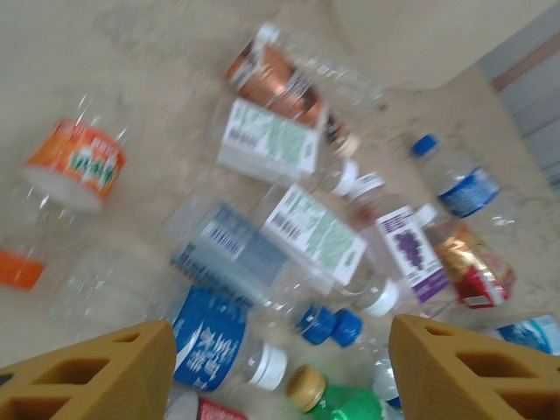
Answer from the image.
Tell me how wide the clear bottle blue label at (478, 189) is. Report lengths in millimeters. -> 41
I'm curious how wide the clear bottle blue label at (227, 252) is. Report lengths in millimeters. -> 73
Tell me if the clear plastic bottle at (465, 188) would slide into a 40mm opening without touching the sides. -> no
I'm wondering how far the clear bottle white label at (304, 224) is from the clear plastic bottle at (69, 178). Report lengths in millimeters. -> 187
